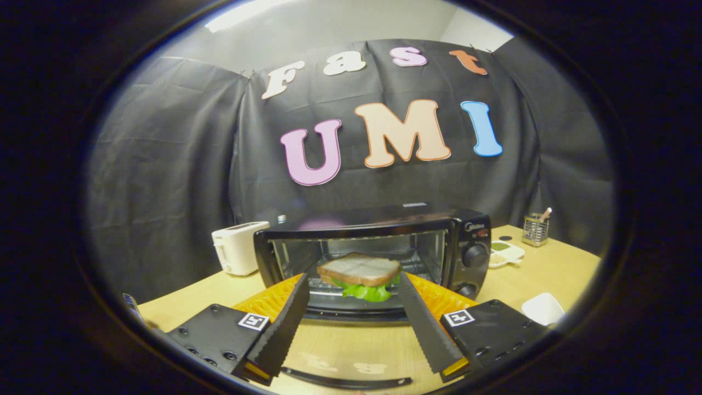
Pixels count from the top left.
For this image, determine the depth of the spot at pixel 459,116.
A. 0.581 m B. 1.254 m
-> A
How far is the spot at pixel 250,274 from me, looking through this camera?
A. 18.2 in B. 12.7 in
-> A
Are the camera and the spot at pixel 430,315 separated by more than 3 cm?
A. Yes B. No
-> A
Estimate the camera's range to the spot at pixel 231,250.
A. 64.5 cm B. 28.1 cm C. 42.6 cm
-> C
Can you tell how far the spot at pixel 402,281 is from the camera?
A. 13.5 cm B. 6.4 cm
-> A
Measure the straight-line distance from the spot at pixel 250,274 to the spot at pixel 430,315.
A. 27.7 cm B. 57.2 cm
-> B
